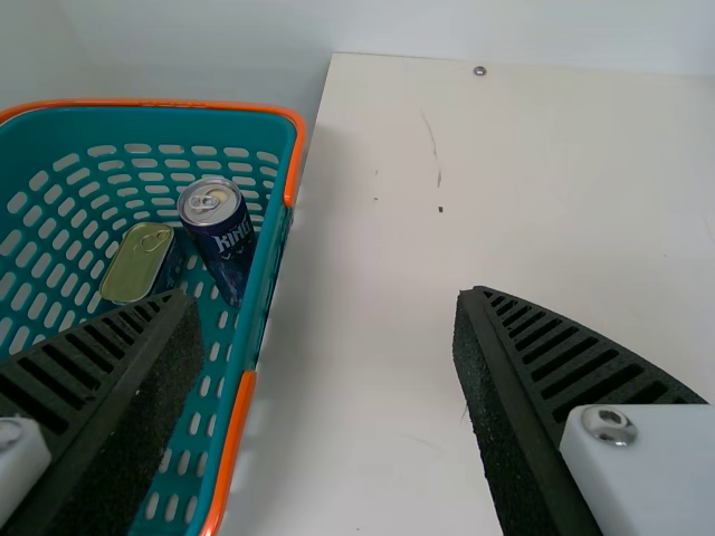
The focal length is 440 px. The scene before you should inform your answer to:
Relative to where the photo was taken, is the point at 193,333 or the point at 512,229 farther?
the point at 512,229

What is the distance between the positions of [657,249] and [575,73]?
238 millimetres

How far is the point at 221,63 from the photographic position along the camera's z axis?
53.7 centimetres

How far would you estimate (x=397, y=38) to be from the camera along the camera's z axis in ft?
1.60

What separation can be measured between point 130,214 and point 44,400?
0.48 m

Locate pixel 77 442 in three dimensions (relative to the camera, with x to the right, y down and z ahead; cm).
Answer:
(-4.4, 2.9, 6.8)

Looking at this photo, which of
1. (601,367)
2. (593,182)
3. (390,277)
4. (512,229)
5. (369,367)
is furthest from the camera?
(593,182)

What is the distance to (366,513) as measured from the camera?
0.856 feet

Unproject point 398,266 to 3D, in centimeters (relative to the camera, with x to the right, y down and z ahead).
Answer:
(3.3, 0.4, 35.4)

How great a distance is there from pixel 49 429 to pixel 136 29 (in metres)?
0.57

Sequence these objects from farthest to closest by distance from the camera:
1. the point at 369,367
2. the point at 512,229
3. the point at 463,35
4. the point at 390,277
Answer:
1. the point at 463,35
2. the point at 512,229
3. the point at 390,277
4. the point at 369,367

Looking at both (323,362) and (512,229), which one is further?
(512,229)

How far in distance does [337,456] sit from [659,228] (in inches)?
12.92

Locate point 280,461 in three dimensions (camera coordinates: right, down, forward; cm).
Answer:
(-4.9, 12.8, 27.6)

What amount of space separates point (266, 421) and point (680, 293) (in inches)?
12.98

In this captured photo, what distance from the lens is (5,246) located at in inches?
14.47

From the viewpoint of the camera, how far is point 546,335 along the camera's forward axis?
0.09 meters

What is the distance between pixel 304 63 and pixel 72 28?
0.921ft

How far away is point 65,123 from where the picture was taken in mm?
403

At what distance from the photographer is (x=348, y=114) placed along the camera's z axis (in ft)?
1.49

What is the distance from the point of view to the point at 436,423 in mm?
288

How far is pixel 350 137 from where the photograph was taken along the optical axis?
43.5 centimetres

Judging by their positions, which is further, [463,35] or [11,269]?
[463,35]
